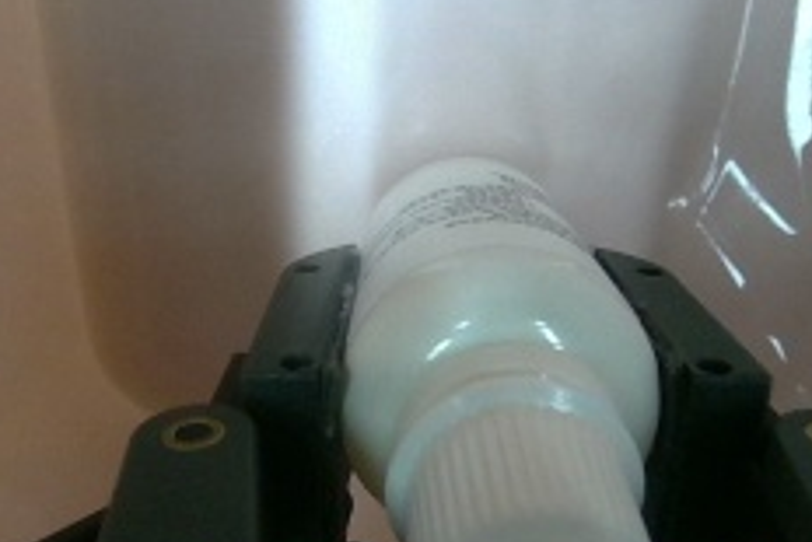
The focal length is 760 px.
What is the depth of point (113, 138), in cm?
11.9
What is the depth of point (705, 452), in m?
0.075
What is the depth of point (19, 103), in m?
0.115
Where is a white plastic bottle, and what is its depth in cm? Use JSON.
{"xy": [502, 403], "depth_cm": 6.7}
